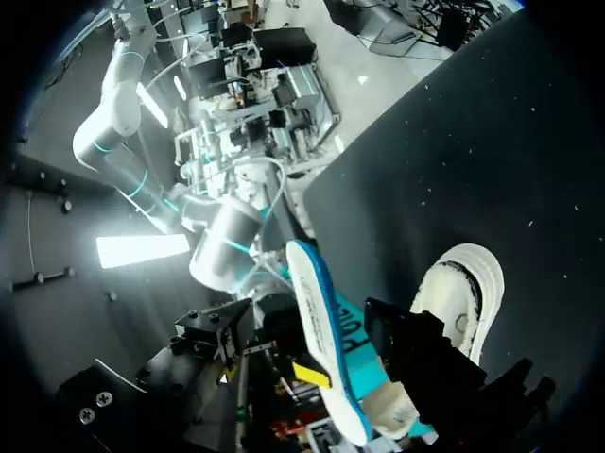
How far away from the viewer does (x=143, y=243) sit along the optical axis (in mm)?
1826

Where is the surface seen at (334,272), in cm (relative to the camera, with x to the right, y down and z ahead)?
(8.4, 13.0, 63.1)

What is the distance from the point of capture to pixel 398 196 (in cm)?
22.5

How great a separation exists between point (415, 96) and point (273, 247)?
88.52 inches

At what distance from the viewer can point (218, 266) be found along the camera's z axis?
319mm

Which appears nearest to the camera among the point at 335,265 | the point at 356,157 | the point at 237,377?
the point at 356,157

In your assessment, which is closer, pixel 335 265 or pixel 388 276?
pixel 388 276

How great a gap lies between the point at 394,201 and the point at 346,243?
8.90 inches

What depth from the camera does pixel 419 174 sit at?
17.8cm

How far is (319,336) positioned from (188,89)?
6.934 meters

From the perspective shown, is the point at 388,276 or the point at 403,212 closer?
the point at 403,212

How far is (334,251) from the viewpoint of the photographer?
55.9 cm

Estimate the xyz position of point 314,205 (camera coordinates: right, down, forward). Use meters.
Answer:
(0.019, -0.081, 0.602)

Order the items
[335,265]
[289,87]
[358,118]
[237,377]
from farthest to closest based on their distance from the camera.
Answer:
[237,377] > [289,87] > [358,118] > [335,265]

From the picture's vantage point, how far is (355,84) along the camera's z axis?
114.3cm

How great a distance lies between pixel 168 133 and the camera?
393.3cm

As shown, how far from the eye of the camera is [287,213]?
1300 millimetres

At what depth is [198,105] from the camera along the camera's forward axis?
4400 millimetres

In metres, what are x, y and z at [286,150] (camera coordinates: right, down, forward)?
(-0.360, -1.401, 3.226)

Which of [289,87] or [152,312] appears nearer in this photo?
[289,87]

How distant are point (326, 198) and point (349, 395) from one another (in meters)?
0.421

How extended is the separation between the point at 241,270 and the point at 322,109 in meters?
1.788

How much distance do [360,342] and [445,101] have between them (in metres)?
0.432
